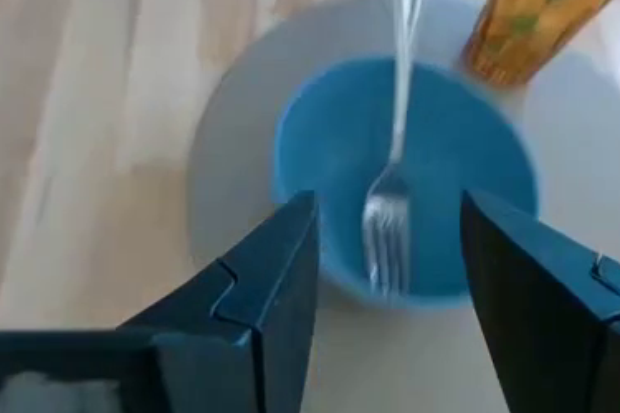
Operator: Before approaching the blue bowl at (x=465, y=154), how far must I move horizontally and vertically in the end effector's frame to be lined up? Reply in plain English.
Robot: The sideways and vertical offset from the gripper's axis to the blue bowl at (x=465, y=154) is 6.1 centimetres right and 7.8 centimetres down.
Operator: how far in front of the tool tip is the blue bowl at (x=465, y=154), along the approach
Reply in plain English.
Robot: 21.6 centimetres in the pointing direction.
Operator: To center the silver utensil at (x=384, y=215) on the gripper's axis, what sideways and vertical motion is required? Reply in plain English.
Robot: To line the gripper up with the silver utensil at (x=384, y=215) in its own frame, it should move 0.9 centimetres right and 10.6 centimetres down.
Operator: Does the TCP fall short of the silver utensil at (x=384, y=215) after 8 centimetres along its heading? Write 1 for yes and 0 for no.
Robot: 1
